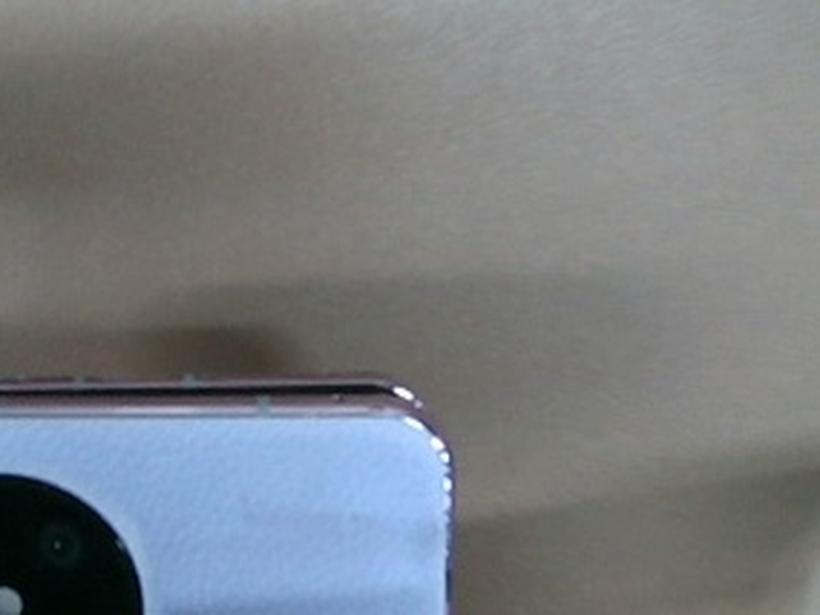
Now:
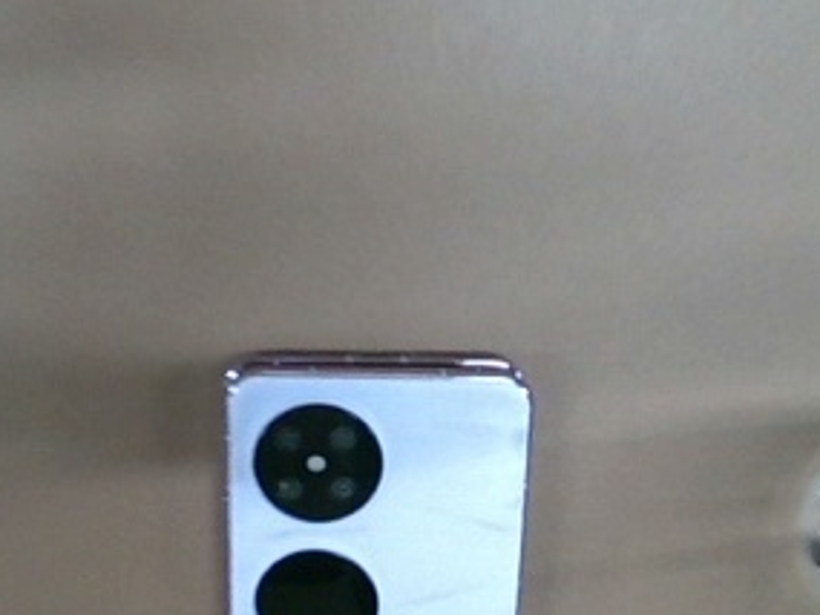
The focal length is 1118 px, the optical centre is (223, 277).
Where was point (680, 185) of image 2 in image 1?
[607, 124]
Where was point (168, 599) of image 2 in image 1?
out of view
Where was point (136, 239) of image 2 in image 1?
out of view
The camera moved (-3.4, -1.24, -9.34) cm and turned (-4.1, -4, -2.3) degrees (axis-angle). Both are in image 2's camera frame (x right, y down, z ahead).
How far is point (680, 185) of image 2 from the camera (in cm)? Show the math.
Same point in image 1: (607, 124)
Lens distortion: small
Corrected for the turn = (607, 124) rotated by (4.1, 4, 2.3) degrees = (710, 54)
Parallax in y = 54 - 185 = -131 px
Pixels from centre = 54 - 277 = -223 px
Depth = (focal length · move down - pixels from centre · move ahead) / parallax = (1118 · (-1.24) - (-223) · (-9.34)) / (-131) = (-1386.32 - 2082.82) / (-131) = -3469.14 / (-131) = 26.5 cm
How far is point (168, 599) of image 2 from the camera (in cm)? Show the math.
Same point in image 1: out of view, so can't triangulate
Depth by eye ≈ 30.9 cm
